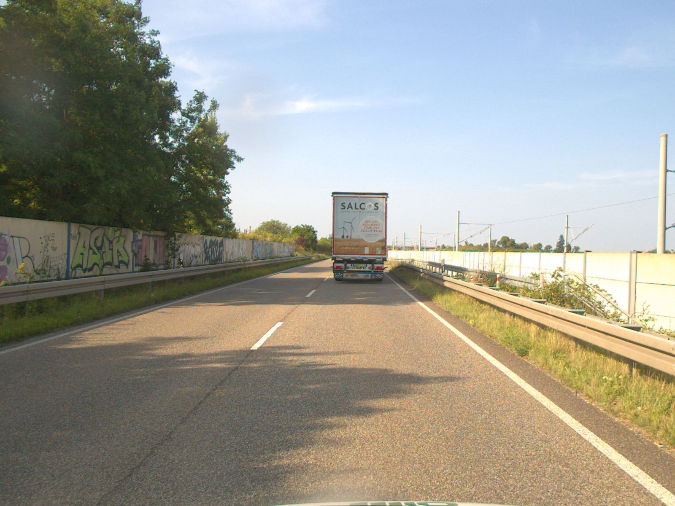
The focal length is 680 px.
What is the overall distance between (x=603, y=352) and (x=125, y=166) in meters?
17.5

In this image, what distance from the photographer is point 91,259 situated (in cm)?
2274

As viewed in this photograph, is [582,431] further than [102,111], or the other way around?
[102,111]

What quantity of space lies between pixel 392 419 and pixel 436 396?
3.63ft

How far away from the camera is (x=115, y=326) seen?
528 inches

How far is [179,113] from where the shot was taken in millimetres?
31236

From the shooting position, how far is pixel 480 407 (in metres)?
6.59

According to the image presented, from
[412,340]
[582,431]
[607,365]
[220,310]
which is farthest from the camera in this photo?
[220,310]

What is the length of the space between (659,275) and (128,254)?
1921 cm

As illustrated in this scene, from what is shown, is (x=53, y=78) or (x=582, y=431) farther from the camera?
(x=53, y=78)

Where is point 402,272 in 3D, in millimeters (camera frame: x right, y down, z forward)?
(3897, 1100, 40445)

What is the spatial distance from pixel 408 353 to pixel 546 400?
133 inches

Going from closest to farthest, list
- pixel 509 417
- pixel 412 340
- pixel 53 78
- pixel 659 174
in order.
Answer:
pixel 509 417, pixel 412 340, pixel 53 78, pixel 659 174

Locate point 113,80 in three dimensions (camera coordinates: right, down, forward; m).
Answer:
(-7.12, -5.24, 21.98)

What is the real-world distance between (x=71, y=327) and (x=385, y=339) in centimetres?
606

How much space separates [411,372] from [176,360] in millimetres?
3261

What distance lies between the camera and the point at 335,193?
3076cm

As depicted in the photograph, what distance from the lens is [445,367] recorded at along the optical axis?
8932 mm

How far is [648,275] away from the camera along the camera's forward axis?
906 inches

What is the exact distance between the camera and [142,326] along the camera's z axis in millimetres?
13492

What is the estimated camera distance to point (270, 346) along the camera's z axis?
1067 cm

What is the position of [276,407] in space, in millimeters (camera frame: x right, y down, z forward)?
(-582, 1418, 6620)

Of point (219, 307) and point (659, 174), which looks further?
point (659, 174)
